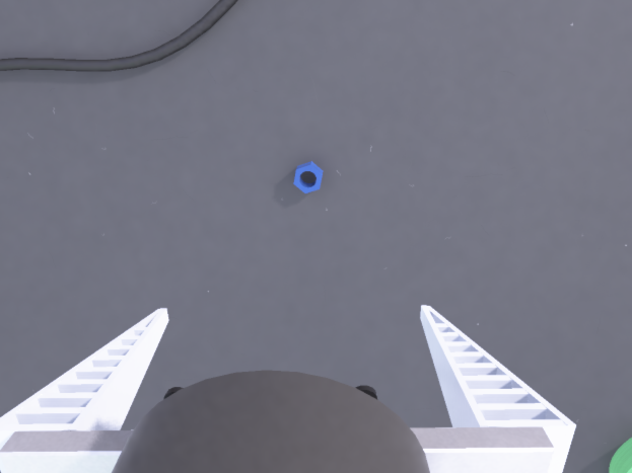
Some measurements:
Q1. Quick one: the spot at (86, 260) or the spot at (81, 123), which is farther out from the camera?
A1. The spot at (86, 260).

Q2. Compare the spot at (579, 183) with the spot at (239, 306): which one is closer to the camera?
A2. The spot at (579, 183).

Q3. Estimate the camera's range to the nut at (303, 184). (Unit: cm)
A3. 27 centimeters.

